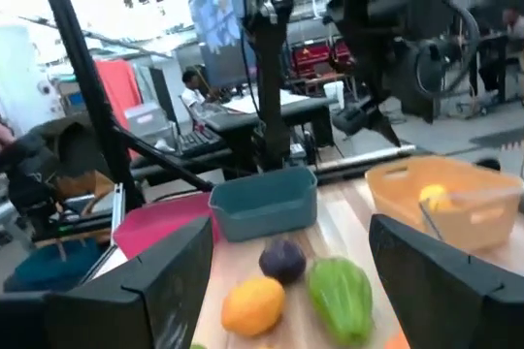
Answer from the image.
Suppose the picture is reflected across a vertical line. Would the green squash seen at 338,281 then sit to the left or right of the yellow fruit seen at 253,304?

Left

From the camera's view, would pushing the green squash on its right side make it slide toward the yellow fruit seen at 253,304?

Yes

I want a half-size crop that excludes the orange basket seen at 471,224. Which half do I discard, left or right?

Right

